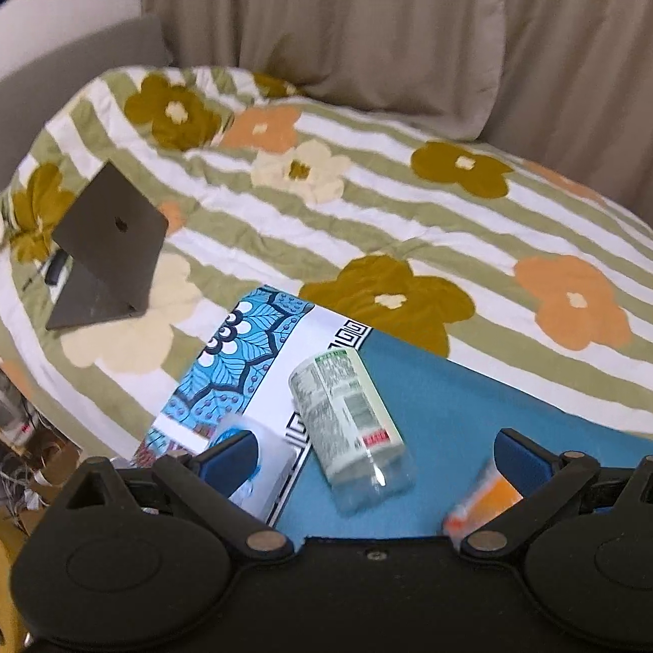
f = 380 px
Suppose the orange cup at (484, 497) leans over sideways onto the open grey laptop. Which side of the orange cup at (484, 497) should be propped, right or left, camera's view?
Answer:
left
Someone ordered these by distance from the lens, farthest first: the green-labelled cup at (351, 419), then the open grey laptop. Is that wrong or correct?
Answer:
wrong
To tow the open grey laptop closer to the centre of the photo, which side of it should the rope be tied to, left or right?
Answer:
right
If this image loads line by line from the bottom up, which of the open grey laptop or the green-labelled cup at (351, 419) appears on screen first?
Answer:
the green-labelled cup
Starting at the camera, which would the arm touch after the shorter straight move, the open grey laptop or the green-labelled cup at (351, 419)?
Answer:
the green-labelled cup
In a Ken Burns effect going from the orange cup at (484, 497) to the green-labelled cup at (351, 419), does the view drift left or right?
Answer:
left
